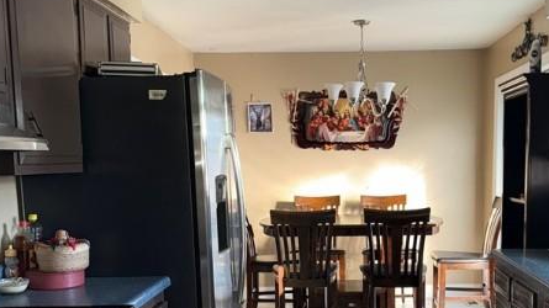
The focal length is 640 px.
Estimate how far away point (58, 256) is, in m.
2.49
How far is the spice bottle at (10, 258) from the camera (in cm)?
252.3
